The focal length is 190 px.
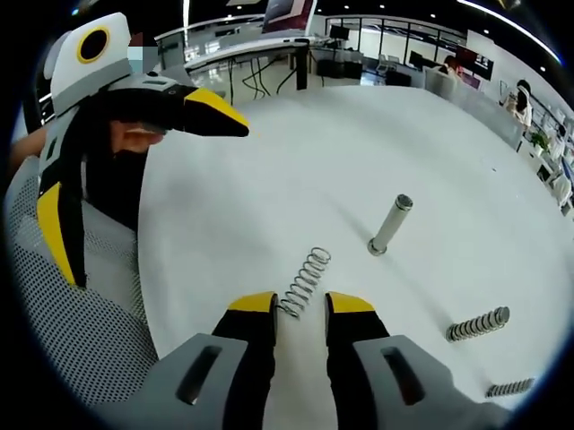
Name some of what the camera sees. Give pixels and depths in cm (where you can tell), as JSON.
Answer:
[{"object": "loose spring", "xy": [305, 282], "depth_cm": 12.9}, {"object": "sprung pin", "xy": [478, 324]}, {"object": "bare pin", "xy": [390, 226], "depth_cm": 11.4}]

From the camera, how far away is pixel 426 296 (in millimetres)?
112

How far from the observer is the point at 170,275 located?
0.128m

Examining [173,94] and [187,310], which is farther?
[187,310]

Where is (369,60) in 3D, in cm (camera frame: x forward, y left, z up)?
(393.8, -217.5, 437.3)

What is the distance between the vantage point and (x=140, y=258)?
0.136 metres

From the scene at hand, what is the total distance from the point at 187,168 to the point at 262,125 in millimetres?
141

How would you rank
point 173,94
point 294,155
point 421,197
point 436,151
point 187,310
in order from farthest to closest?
point 436,151 → point 294,155 → point 421,197 → point 187,310 → point 173,94

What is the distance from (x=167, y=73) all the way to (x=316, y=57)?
13.261 ft

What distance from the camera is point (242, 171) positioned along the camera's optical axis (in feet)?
0.695

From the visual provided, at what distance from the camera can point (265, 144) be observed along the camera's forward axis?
24.9cm

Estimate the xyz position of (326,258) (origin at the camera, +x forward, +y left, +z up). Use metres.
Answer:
(0.140, -0.024, -0.037)

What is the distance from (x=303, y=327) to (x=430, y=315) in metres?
0.099

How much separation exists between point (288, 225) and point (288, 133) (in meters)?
0.169

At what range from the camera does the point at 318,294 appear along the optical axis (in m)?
0.123

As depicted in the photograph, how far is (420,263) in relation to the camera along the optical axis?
13.1 cm

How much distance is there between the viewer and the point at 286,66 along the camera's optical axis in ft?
14.672

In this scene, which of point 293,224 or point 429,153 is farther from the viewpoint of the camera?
point 429,153
